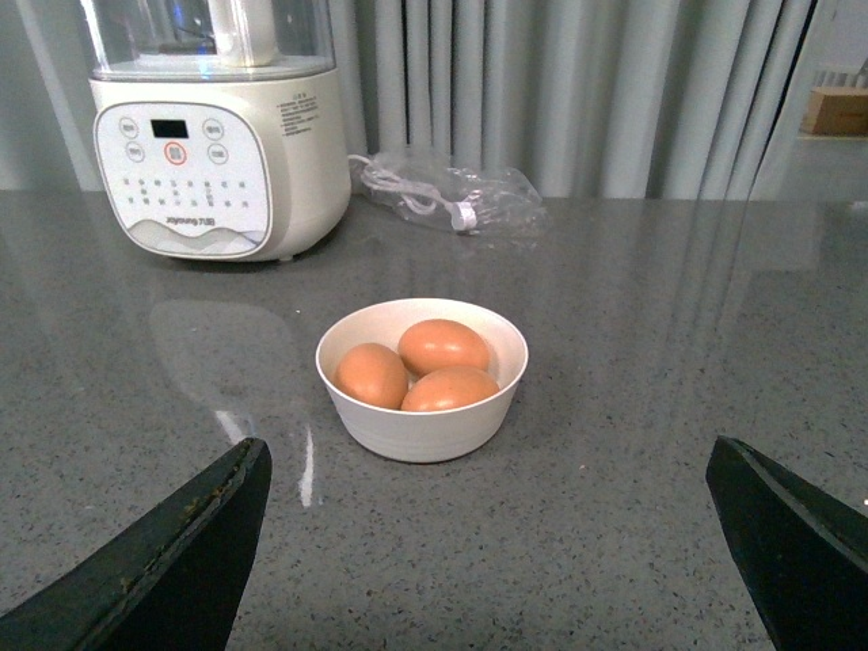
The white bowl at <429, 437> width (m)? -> 0.110 m
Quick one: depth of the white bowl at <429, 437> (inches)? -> 10.7 in
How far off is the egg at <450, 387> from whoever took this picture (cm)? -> 28.0 cm
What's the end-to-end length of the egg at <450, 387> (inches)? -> 1.9 in
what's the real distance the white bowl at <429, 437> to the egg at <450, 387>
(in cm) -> 2.8 cm
